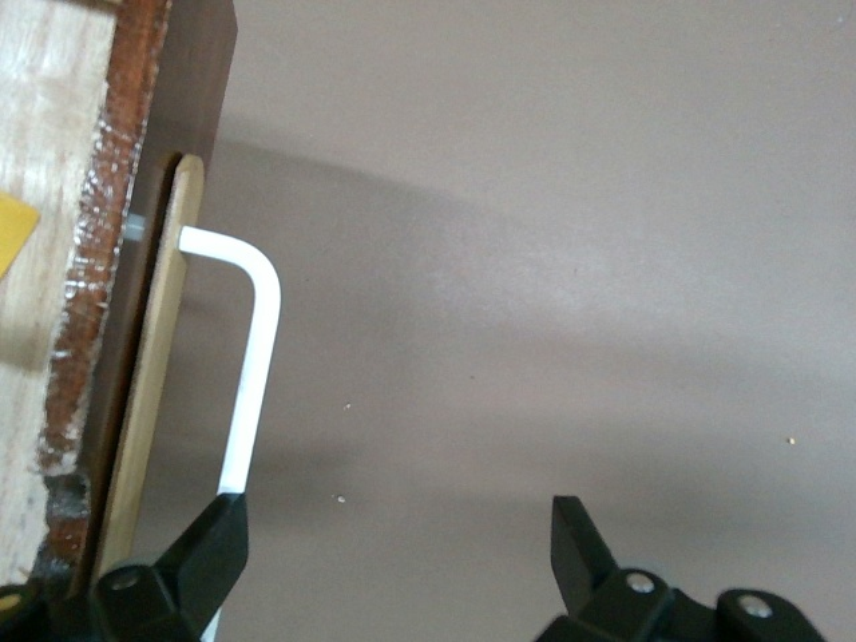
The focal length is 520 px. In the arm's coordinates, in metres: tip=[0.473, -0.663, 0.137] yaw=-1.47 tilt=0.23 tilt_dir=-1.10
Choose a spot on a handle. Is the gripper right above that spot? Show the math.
Handle: at (253, 361)
Going straight down, the gripper lands at: (362, 432)
Error right in the image: about -0.041 m
Error up in the image: about 0.053 m
Image right, in the arm's axes = (cos(yaw), sin(yaw)) = (cos(-1.47), sin(-1.47)) = (0.101, -0.995)
Image up, in the arm's axes = (-sin(yaw), cos(yaw)) = (0.995, 0.101)
Move = error right * image right + error up * image up = -0.041 * (0.101, -0.995) + 0.053 * (0.995, 0.101) = (0.049, 0.046) m
Target = tip + move = (0.473, -0.663) + (0.049, 0.046) = (0.522, -0.617) m
Length of the move = sqrt(0.049^2 + 0.046^2) = 0.067 m
Lined up (within 0.02 m)? 0.067 >= 0.02, so no
